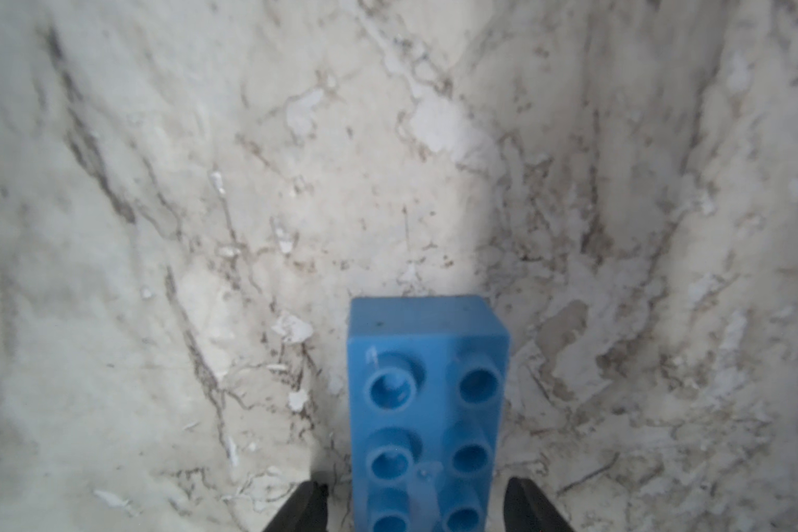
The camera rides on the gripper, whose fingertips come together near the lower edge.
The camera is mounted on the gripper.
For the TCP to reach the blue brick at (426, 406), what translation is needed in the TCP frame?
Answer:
right by 3 mm, then up by 39 mm, then back by 7 mm
